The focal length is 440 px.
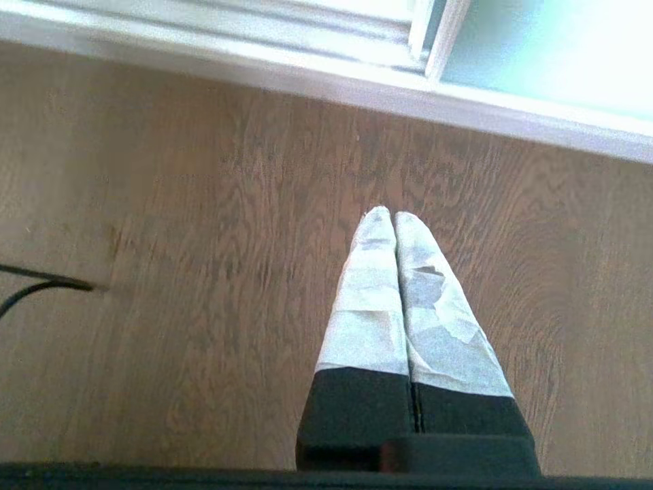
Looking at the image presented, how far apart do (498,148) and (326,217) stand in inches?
10.38

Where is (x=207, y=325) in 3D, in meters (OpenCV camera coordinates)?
(-0.158, 0.108, 0.597)

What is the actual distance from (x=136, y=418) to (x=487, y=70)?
616mm

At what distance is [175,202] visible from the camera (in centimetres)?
61.9

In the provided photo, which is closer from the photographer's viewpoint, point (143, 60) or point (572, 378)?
point (572, 378)

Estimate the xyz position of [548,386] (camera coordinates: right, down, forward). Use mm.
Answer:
(301, 192, 573)

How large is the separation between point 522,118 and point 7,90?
2.356 ft

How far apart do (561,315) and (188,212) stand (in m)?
0.532

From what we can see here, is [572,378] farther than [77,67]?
No

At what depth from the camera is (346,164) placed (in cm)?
61.5

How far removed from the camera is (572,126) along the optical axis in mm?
545

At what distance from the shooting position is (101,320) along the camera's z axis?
1.979 ft

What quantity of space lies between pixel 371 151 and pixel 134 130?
336mm

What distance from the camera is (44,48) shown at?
65.4cm

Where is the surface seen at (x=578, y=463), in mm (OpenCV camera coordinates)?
(337, 293, 562)

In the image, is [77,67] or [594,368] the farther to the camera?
[77,67]

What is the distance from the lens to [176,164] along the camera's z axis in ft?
2.051

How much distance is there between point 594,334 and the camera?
0.579m

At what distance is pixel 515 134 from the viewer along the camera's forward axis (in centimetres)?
60.4

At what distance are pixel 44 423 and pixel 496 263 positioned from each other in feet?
2.095

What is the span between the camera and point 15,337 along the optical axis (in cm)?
60.5
